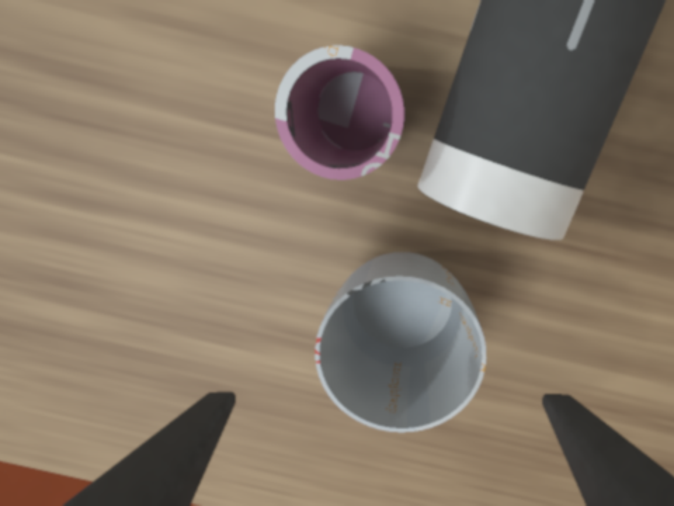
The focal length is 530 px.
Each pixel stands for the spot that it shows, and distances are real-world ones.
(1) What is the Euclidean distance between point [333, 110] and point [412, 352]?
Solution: 3.6 in
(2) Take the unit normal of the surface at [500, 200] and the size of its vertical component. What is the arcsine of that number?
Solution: 83 degrees
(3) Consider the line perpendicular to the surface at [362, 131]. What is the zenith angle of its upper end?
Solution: 0 degrees
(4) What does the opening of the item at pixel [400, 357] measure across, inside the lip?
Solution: 1.8 in
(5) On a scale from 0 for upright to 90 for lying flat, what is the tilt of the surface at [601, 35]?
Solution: 76 degrees
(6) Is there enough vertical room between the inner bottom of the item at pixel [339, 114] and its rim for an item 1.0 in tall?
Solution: yes
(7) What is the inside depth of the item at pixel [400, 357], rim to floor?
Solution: 1.7 in
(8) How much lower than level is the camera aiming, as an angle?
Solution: 72 degrees
